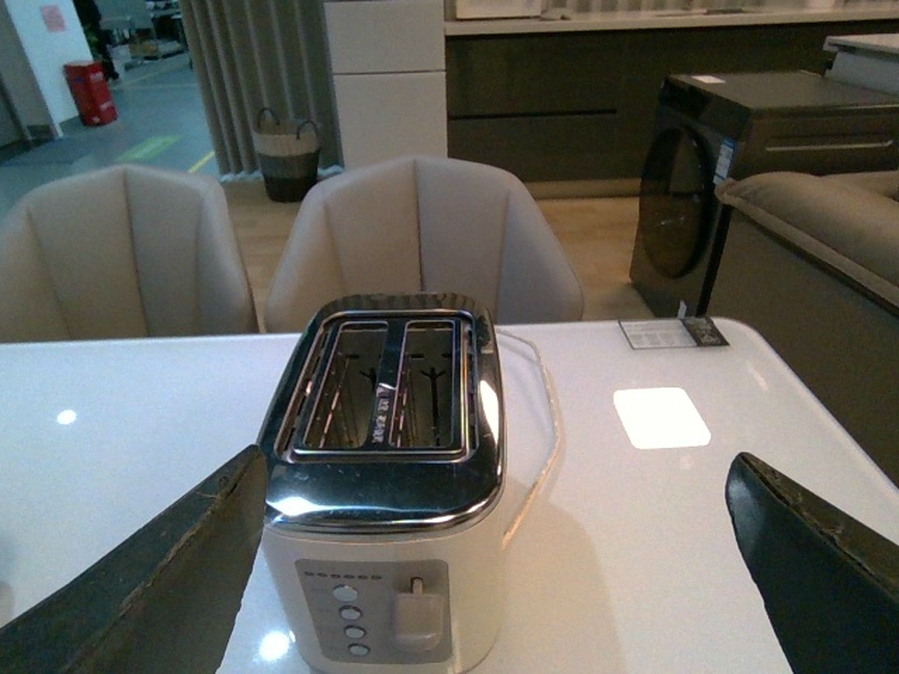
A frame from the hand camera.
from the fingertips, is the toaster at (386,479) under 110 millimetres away No
